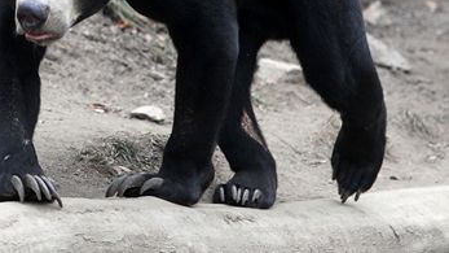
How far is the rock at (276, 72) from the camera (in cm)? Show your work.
Edges: (257, 65), (301, 73)
Real size ≈ 30.5 cm
Apparent size = √((301 - 257)² + (73 - 65)²) = 45 px
Focal length ≈ 2820 px
Distance = focal length × real size / apparent size = 2820 × 30.5 / 45 = 1911.3 cm
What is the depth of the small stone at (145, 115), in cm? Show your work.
Edges: (130, 111), (165, 119)
Real size ≈ 21.0 cm
Apparent size = √((165 - 130)² + (119 - 111)²) = 36 px
Distance = focal length × real size / apparent size = 2820 × 21.0 / 36 = 1645.0 cm
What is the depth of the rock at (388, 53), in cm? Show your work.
Edges: (367, 40), (411, 69)
Real size ≈ 39.2 cm
Apparent size = √((411 - 367)² + (69 - 40)²) = 53 px
Distance = focal length × real size / apparent size = 2820 × 39.2 / 53 = 2085.7 cm
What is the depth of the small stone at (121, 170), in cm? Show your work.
Edges: (113, 169), (132, 170)
Real size ≈ 9.4 cm
Apparent size = √((132 - 113)² + (170 - 169)²) = 19 px
Distance = focal length × real size / apparent size = 2820 × 9.4 / 19 = 1395.2 cm
